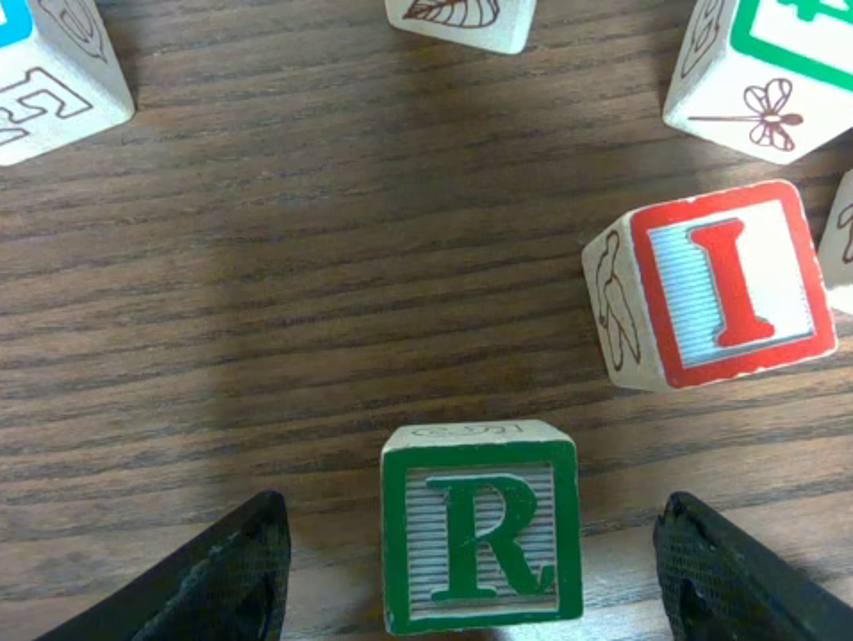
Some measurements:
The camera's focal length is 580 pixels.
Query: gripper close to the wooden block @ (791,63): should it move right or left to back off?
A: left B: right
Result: A: left
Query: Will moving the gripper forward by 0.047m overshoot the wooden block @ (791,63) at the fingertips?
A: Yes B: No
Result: A: Yes
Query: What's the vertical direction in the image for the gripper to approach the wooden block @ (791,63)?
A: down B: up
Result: B: up
